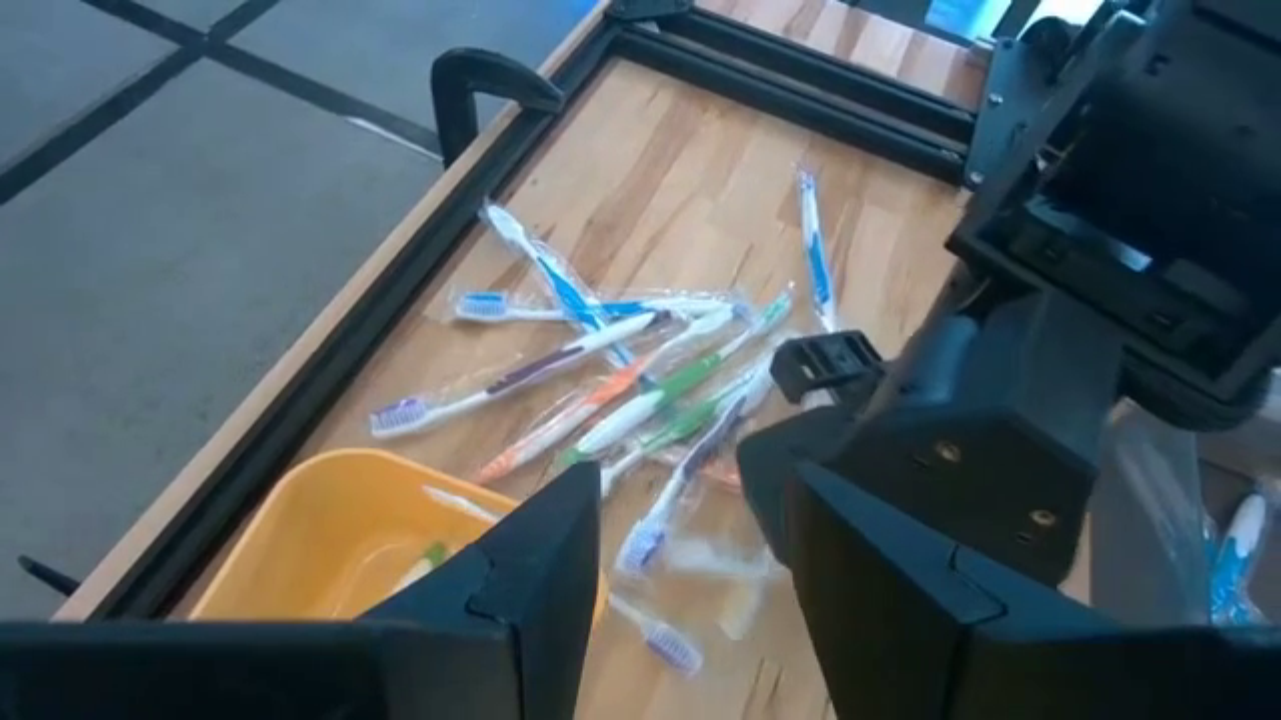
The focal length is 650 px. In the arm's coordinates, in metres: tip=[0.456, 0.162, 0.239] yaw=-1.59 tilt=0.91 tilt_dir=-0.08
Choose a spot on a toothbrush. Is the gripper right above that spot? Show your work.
Toothbrush: pixel (673, 647)
Going straight down, the gripper lands at: (630, 670)
Error right in the image ≈ 0.021 m
Error up in the image ≈ 0.010 m
Image right, in the arm's axes = (cos(yaw), sin(yaw)) = (cos(-1.59), sin(-1.59)) = (-0.019, -1.000)
Image up, in the arm's axes = (-sin(yaw), cos(yaw)) = (1.000, -0.019)
Move = error right * image right + error up * image up = 0.021 * (-0.019, -1.000) + 0.010 * (1.000, -0.019) = (0.010, -0.021) m
New position = tip + move = (0.456, 0.162) + (0.010, -0.021) = (0.466, 0.141) m
Length of the move = sqrt(0.010^2 + (-0.021)^2) = 0.023 m
Lined up (within 0.02 m)? 0.023 >= 0.02, so no
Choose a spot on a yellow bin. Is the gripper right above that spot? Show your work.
Yellow bin: pixel (349, 521)
Going straight down, the gripper lands at: (630, 670)
Error right in the image ≈ -0.136 m
Error up in the image ≈ 0.057 m
Image right, in the arm's axes = (cos(yaw), sin(yaw)) = (cos(-1.59), sin(-1.59)) = (-0.019, -1.000)
Image up, in the arm's axes = (-sin(yaw), cos(yaw)) = (1.000, -0.019)
Move = error right * image right + error up * image up = -0.136 * (-0.019, -1.000) + 0.057 * (1.000, -0.019) = (0.060, 0.135) m
New position = tip + move = (0.456, 0.162) + (0.060, 0.135) = (0.516, 0.297) m
Length of the move = sqrt(0.060^2 + 0.135^2) = 0.148 m
Lined up (within 0.02 m)? 0.148 >= 0.02, so no
